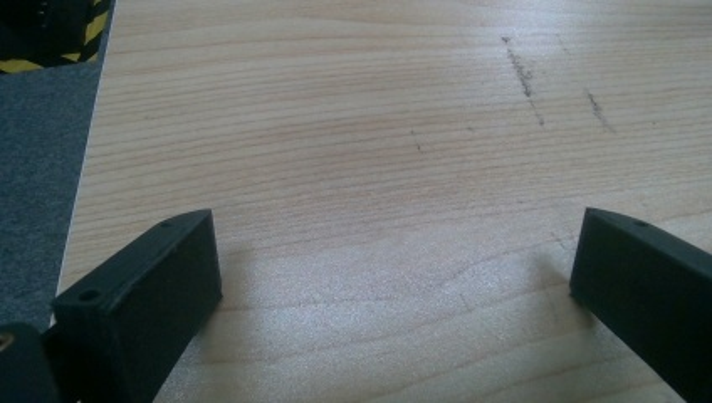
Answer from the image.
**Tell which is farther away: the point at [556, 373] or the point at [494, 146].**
The point at [494, 146].

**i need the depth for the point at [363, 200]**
About 10.9 centimetres.

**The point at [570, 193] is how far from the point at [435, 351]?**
About 6.3 centimetres.

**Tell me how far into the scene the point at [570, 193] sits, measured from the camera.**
About 10.9 centimetres.

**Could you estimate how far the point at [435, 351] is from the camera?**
About 9.0 centimetres.

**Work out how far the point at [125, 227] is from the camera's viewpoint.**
About 10.5 centimetres.

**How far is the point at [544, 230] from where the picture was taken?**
About 10.4 centimetres.

